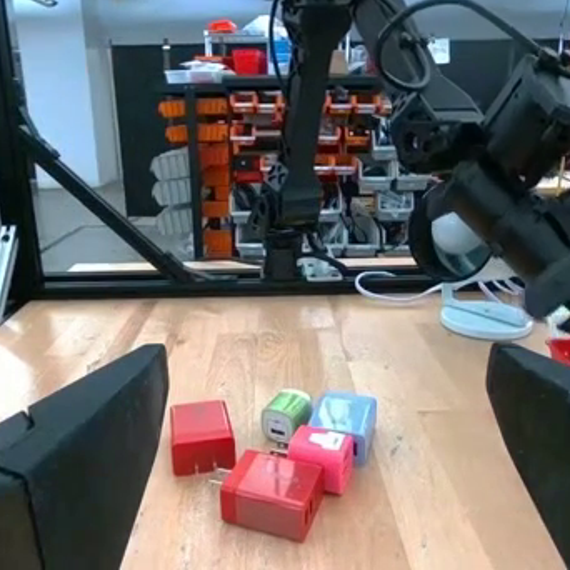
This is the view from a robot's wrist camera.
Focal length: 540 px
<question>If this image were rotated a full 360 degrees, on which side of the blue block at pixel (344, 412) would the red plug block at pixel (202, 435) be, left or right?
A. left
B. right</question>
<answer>A</answer>
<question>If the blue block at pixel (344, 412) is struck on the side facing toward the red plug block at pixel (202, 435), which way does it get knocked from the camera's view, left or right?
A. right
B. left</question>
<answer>A</answer>
